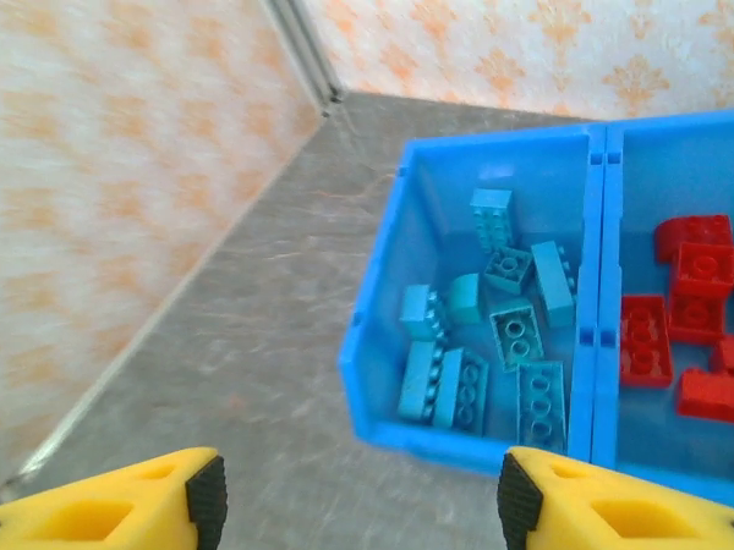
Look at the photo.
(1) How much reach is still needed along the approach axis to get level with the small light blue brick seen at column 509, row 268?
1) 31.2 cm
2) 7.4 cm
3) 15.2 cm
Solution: 1
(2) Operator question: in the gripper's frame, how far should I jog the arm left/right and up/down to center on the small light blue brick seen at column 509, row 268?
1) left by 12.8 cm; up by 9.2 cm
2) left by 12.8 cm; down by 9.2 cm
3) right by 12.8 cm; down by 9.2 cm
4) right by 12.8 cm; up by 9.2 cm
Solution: 3
